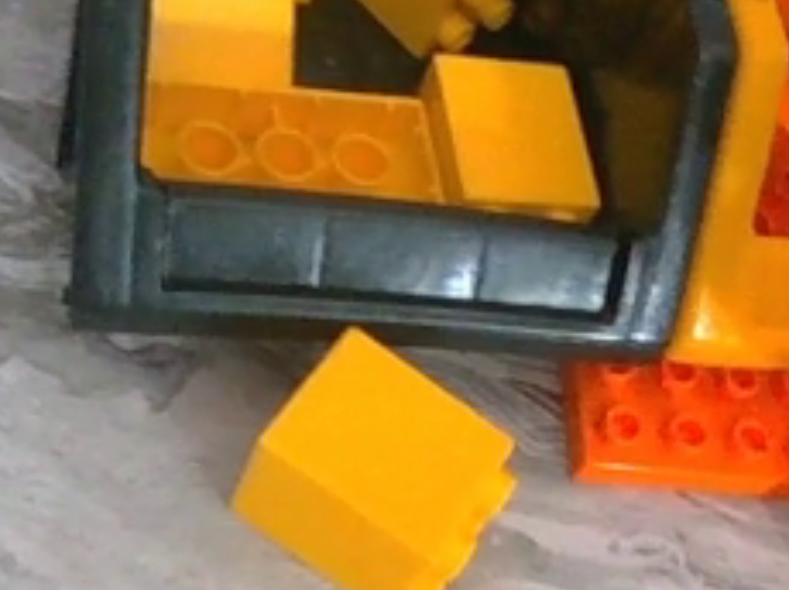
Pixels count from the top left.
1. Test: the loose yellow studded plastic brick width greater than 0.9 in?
Yep.
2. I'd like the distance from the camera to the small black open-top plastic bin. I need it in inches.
10.1 in.
